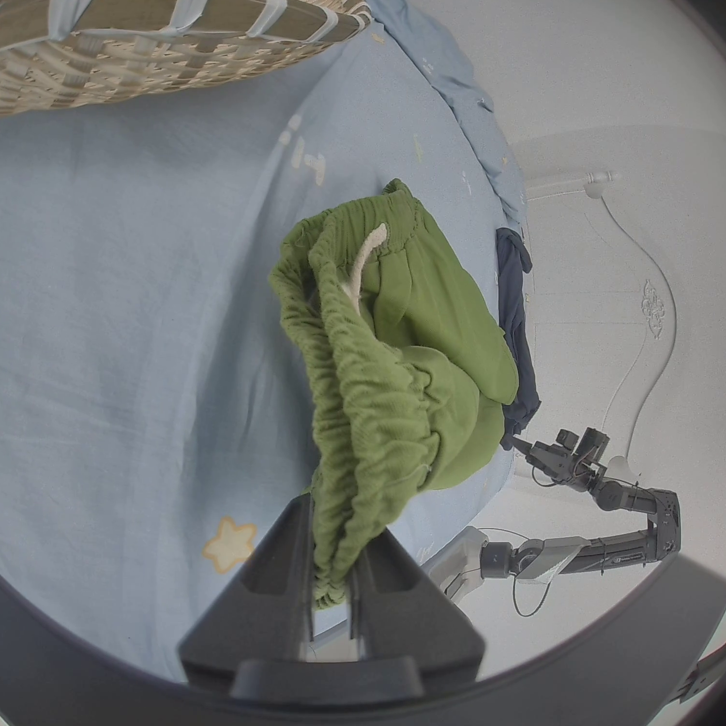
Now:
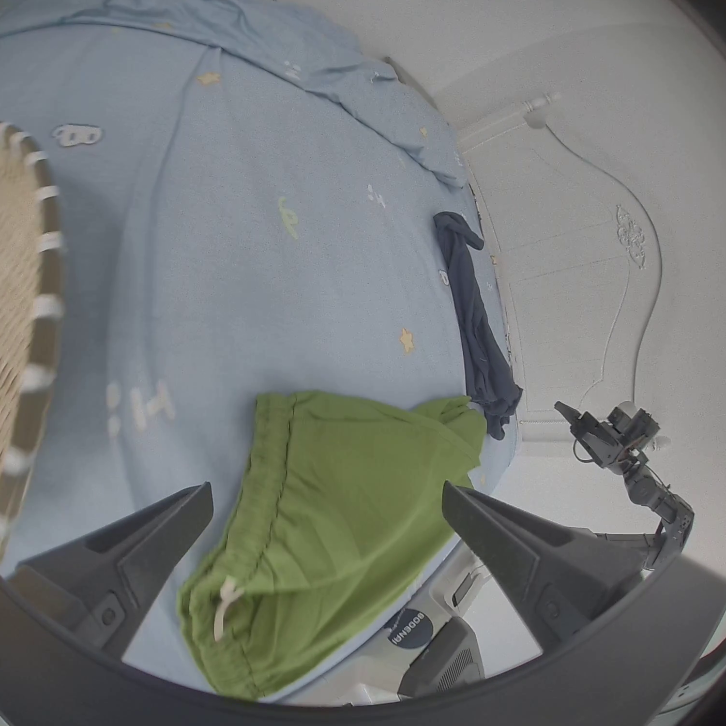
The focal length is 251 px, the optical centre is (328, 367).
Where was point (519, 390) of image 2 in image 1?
[538, 401]
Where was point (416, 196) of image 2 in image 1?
[489, 206]
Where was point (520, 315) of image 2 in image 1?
[538, 354]
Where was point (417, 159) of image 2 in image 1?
[492, 182]
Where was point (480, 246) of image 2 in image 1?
[527, 269]
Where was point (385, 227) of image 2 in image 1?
[469, 207]
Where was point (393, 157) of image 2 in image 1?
[478, 169]
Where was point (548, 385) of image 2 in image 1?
[550, 425]
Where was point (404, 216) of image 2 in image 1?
[480, 212]
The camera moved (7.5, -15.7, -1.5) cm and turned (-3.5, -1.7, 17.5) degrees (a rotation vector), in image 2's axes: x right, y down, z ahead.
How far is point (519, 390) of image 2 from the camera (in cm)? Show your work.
Same point in image 1: (538, 401)
Lens distortion: too large to triangulate
Depth ≈ 48.6 cm
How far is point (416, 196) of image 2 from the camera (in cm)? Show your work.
Same point in image 1: (489, 206)
Lens distortion: too large to triangulate
Depth ≈ 46.9 cm
